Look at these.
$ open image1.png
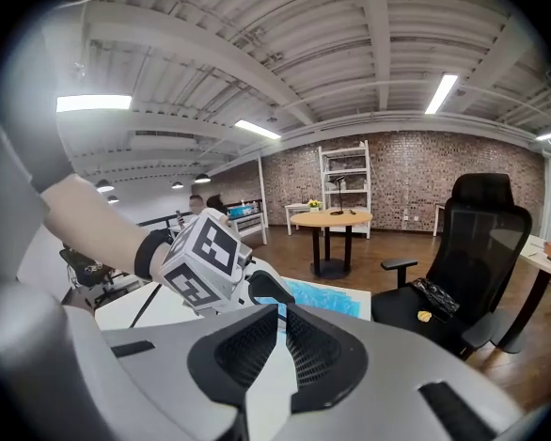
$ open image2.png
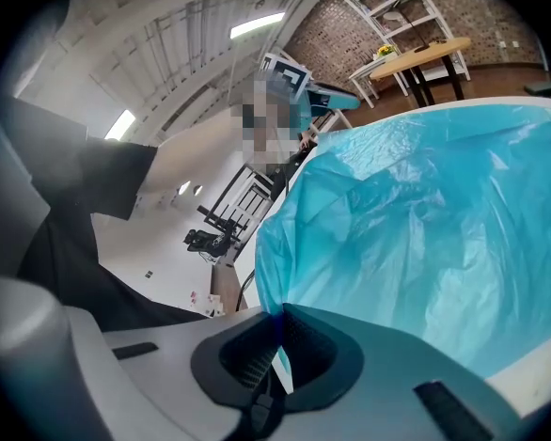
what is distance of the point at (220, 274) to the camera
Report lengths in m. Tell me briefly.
Its depth is about 3.22 m.

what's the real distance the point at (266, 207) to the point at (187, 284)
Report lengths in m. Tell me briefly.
~2.26 m

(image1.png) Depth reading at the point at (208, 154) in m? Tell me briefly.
Close to 4.62 m.

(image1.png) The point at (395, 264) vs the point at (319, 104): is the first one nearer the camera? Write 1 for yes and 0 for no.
1

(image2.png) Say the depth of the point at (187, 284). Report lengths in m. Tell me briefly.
Somewhere near 2.36 m.

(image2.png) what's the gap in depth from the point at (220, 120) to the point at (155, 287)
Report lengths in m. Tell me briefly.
by 1.65 m

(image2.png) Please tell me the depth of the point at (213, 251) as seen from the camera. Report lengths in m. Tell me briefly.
Close to 2.24 m.

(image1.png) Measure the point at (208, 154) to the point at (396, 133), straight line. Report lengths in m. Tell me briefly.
Around 5.57 m, point to point.

